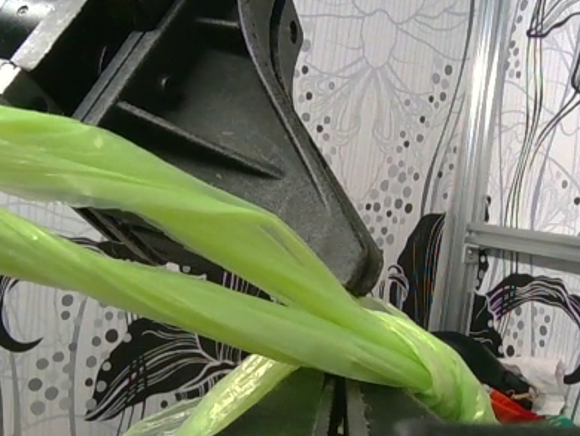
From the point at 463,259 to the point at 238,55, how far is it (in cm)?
76.8

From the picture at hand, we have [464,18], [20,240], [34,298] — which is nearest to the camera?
[20,240]

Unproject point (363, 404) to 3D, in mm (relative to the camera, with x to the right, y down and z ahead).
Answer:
(12, 30, 89)

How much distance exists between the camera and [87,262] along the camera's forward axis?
0.304ft

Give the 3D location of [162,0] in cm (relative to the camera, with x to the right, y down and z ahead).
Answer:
(-3.3, -5.6, 15.9)

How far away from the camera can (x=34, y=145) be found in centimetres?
10.4

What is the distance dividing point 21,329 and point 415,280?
1.781 ft

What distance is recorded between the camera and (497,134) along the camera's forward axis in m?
0.850

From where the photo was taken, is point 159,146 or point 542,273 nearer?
point 159,146

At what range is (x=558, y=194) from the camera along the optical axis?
0.742m

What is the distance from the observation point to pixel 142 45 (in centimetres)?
15.7

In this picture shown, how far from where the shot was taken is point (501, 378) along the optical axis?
2.285 ft

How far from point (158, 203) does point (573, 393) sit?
73.9 cm

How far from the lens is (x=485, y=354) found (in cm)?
71.4

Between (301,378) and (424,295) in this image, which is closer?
(301,378)

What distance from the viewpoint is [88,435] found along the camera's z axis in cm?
69.7

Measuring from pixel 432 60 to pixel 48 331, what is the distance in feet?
2.043

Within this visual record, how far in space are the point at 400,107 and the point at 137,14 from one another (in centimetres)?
71.1

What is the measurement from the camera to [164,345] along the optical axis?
2.384 feet

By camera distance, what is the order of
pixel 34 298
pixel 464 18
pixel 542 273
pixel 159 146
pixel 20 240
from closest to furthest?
pixel 20 240
pixel 159 146
pixel 34 298
pixel 542 273
pixel 464 18

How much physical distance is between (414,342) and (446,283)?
817 mm

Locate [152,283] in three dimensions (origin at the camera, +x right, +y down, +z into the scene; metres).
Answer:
(-0.022, 0.011, 0.095)

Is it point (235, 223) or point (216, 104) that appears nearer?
point (235, 223)
